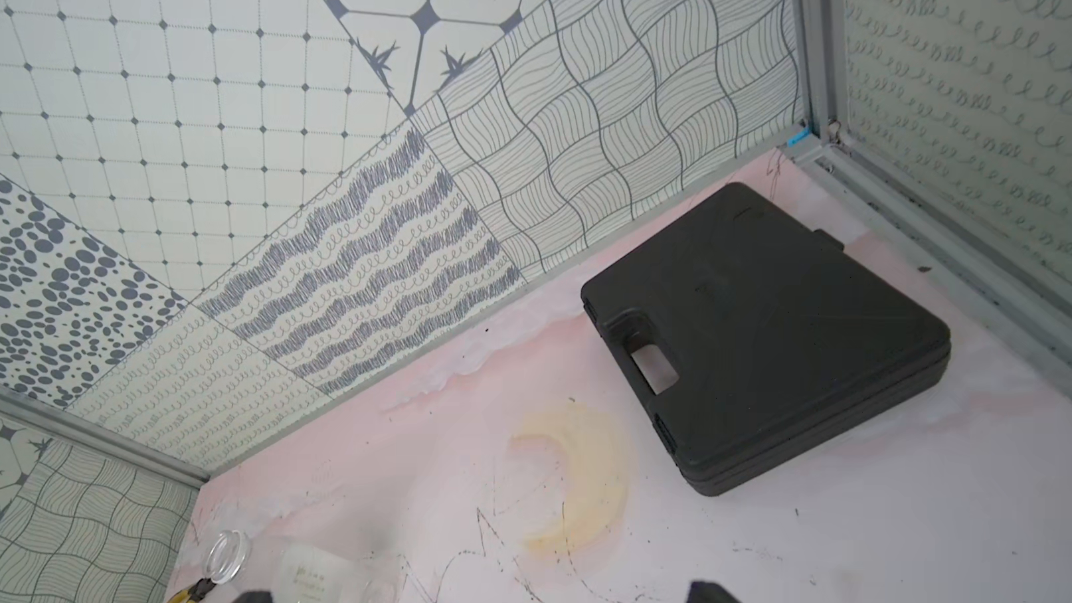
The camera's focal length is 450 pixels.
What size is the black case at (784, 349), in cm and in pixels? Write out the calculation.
Physical span ≈ 23.3 cm
Endpoints: (700, 204), (834, 435)
Span in the image = √((834 − 700)² + (435 − 204)²) = 267 px
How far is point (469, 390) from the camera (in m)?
0.61
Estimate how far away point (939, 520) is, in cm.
28.8
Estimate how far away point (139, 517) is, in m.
0.85
